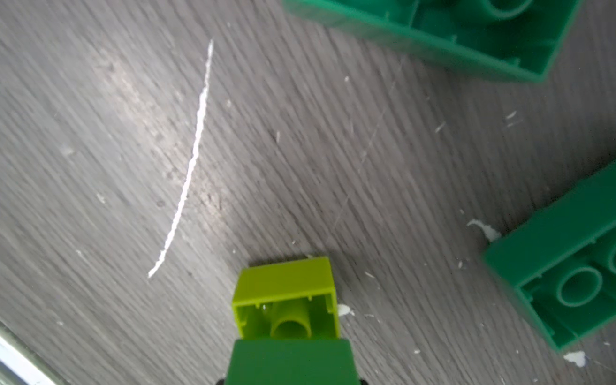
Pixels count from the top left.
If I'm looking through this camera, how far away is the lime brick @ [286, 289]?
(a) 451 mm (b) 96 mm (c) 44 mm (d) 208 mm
b
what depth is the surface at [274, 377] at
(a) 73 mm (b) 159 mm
a
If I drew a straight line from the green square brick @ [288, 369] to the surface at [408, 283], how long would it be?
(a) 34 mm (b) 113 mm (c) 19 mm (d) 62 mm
d
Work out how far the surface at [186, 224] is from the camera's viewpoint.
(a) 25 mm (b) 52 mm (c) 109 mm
c
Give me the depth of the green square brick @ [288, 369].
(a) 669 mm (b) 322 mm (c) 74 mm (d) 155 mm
c
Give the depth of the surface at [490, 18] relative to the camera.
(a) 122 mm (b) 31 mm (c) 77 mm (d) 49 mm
c
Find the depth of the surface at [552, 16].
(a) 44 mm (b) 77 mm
b
